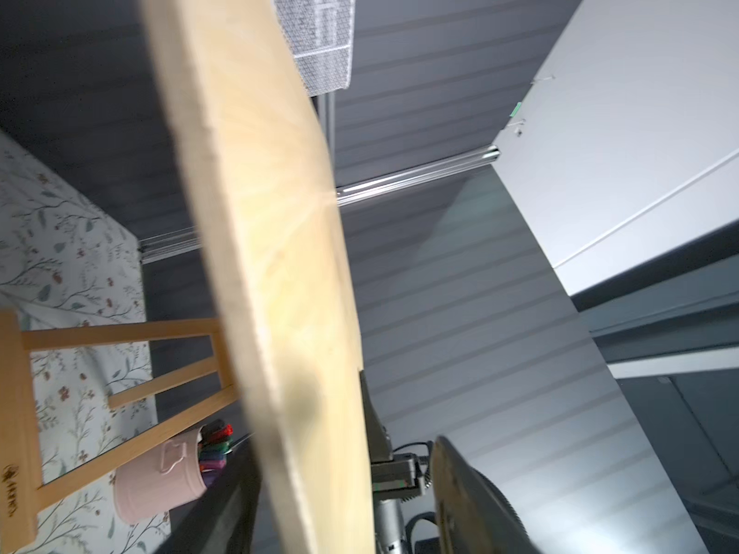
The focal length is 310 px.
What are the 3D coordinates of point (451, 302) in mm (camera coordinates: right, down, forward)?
(187, 56, 743)

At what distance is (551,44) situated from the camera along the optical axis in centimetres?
63.3

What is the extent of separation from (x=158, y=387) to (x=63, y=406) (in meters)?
0.103

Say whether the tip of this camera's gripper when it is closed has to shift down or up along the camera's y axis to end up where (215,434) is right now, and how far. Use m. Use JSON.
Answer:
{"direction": "down", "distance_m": 0.185}

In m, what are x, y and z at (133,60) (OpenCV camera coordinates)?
(-0.312, -0.268, 0.383)

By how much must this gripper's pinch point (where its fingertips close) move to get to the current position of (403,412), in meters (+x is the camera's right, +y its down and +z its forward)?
(0.076, 0.213, 0.560)

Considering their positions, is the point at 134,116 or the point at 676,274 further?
the point at 676,274

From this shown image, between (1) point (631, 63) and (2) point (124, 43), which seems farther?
(1) point (631, 63)

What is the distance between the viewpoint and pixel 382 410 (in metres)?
0.650

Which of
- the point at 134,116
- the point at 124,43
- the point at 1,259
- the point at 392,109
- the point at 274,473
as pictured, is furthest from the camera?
the point at 392,109

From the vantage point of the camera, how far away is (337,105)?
0.562m

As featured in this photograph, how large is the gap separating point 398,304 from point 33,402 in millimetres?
602

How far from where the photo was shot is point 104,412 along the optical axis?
1.375 ft

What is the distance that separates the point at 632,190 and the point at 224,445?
2057 mm

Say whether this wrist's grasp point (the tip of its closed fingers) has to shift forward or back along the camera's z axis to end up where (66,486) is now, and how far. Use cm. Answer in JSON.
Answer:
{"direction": "forward", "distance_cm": 17.1}

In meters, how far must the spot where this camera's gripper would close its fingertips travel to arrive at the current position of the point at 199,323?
0.330

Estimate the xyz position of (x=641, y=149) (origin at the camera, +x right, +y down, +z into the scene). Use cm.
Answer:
(128.1, -56.8, 158.7)

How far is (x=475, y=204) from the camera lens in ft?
2.758

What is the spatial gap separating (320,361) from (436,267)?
68.1cm

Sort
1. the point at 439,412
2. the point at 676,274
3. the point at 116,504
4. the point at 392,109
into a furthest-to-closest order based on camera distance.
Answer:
the point at 676,274
the point at 439,412
the point at 392,109
the point at 116,504

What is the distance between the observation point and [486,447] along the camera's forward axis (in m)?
0.651

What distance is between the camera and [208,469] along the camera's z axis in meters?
0.440

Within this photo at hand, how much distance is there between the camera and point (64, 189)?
0.453 meters

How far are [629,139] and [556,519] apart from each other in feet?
5.608

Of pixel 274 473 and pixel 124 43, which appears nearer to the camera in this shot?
pixel 274 473

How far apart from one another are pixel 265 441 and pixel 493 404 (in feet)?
2.342

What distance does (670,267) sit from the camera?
6.588 feet
